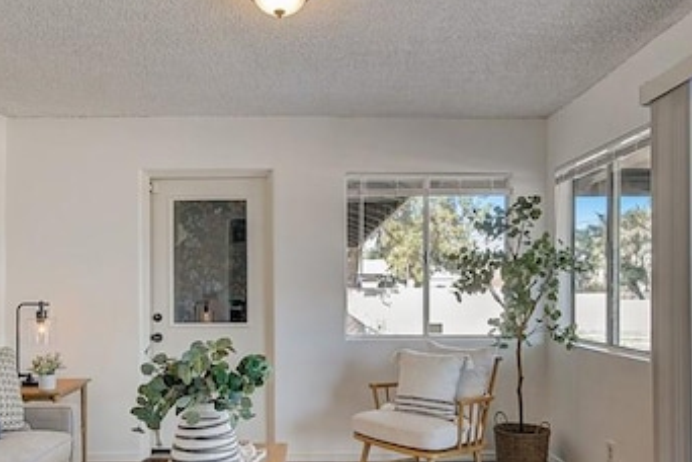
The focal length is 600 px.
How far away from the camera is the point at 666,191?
111 inches

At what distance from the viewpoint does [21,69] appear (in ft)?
11.5

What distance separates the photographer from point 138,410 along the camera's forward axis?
209 centimetres

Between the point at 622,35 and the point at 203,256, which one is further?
the point at 203,256

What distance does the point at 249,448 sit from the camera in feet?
8.31

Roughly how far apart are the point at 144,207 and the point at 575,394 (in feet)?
10.9

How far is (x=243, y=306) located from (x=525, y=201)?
85.7 inches

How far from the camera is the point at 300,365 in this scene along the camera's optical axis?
14.1ft

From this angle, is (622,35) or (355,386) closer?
(622,35)

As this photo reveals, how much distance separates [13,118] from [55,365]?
6.33ft

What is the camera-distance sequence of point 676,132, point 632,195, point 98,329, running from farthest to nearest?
point 98,329 → point 632,195 → point 676,132

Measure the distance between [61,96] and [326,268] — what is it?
6.89 ft

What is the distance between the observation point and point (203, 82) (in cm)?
376

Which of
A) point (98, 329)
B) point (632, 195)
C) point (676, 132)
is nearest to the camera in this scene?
point (676, 132)

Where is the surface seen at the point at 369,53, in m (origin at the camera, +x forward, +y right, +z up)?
(3.34, 0.12, 0.92)

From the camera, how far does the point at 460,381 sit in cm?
372

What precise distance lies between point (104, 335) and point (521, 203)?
309 cm

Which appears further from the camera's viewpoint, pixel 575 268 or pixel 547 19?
pixel 575 268

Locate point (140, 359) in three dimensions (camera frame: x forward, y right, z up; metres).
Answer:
(4.31, -1.53, -0.97)

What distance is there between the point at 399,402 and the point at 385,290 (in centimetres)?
98

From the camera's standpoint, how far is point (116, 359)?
424 cm

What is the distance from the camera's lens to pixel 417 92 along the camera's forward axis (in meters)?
3.98

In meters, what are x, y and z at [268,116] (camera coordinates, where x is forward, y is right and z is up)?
(4.48, -0.57, 0.81)
